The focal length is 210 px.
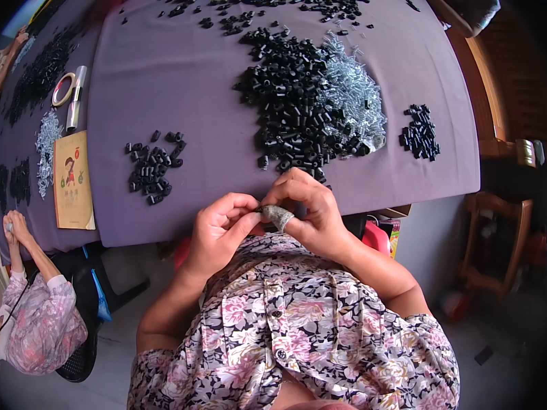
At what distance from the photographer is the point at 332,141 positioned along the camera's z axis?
294 millimetres

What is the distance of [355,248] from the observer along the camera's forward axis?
0.266 m

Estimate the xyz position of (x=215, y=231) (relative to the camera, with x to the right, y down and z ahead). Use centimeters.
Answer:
(-6.9, 3.2, 24.5)

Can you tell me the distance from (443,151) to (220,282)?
52.4 cm

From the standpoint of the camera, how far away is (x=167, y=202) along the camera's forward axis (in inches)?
11.68

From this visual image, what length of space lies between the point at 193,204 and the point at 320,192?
0.188 m

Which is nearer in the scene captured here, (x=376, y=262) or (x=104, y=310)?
(x=376, y=262)

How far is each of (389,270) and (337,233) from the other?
13.6cm

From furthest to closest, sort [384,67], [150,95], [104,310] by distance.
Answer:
[104,310]
[384,67]
[150,95]

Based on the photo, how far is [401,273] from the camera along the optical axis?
298 mm

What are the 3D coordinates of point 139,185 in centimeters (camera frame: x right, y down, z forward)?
(-21.4, -3.4, 28.6)

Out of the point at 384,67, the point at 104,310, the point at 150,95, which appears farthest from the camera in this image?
the point at 104,310

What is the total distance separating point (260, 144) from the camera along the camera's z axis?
0.300m

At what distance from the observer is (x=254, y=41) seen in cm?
26.9

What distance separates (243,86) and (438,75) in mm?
467

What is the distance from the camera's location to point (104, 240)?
292 mm

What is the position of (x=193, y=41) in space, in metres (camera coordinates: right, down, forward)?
(-0.133, -0.290, 0.263)

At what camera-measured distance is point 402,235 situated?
107.7cm

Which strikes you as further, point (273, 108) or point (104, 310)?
point (104, 310)

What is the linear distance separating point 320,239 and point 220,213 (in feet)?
0.401

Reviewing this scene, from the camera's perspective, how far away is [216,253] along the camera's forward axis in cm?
24.1

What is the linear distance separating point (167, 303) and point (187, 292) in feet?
0.157
